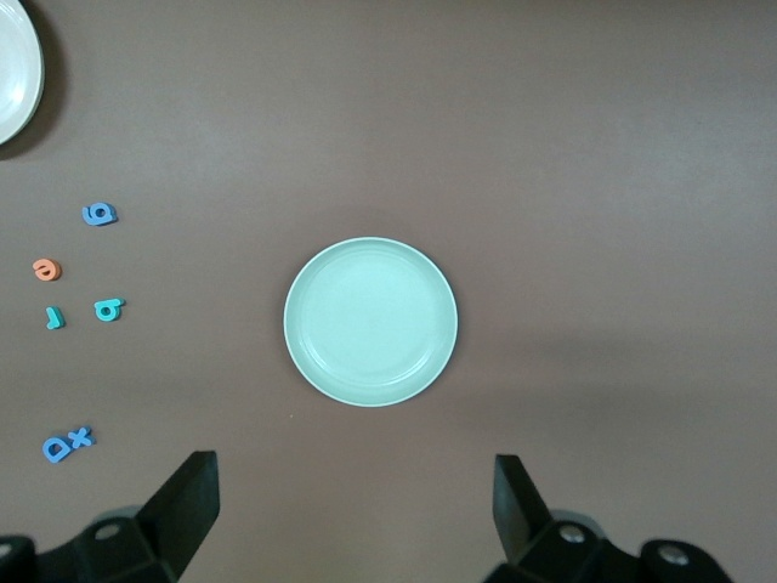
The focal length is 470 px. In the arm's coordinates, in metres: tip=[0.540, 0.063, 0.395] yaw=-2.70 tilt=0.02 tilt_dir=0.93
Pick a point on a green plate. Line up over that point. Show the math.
Green plate: pixel (370, 321)
Going straight down, the gripper lands at: (383, 302)
Error right in the image ≈ -0.016 m
Error up in the image ≈ -0.021 m
Image right, in the arm's axes = (cos(yaw), sin(yaw)) = (cos(-2.70), sin(-2.70)) = (-0.904, -0.427)
Image up, in the arm's axes = (-sin(yaw), cos(yaw)) = (0.427, -0.904)
Move = error right × image right + error up × image up = -0.016 × (-0.904, -0.427) + (-0.021) × (0.427, -0.904) = (0.005, 0.026) m
Goal = tip + move = (0.540, 0.063) + (0.005, 0.026) = (0.545, 0.089) m
Length of the move = √(0.005² + 0.026²) = 0.026 m
Already lined up (within 0.02 m)? 0.026 ≥ 0.02, so no
